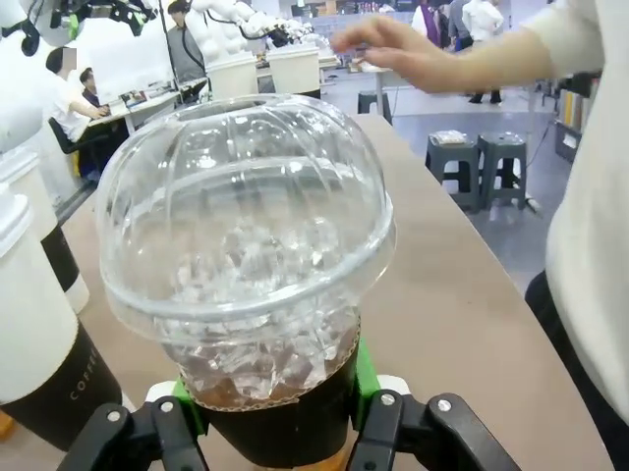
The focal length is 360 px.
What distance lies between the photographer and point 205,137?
0.281ft

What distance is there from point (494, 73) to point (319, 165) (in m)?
0.357

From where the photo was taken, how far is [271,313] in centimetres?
7.9

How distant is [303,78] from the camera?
52.0 centimetres

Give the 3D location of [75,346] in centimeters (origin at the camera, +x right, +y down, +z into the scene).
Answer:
(-12.2, 5.2, 14.7)

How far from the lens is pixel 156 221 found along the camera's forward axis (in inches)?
3.19

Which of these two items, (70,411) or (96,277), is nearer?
(70,411)

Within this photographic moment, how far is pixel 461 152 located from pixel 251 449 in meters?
2.028

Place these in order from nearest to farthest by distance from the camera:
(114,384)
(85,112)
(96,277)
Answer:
(114,384), (96,277), (85,112)

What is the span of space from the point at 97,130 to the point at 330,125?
116.86 inches

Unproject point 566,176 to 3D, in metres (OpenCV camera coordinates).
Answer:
(2.004, -0.548, 2.308)

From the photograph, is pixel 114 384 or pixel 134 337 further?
pixel 134 337

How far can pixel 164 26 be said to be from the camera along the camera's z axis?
1.993m

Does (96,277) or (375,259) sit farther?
(96,277)

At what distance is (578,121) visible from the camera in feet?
7.553

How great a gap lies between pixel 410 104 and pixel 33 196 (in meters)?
4.662

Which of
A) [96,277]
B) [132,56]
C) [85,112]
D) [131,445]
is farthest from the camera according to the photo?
[85,112]

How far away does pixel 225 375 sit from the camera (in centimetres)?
8.8

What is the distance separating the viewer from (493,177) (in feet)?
6.278

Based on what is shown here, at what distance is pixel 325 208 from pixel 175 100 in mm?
2583

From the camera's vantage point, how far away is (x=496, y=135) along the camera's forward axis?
1879 mm

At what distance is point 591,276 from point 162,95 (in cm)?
251.6

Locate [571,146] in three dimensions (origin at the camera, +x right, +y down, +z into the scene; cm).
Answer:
(224.3, -86.0, 246.3)
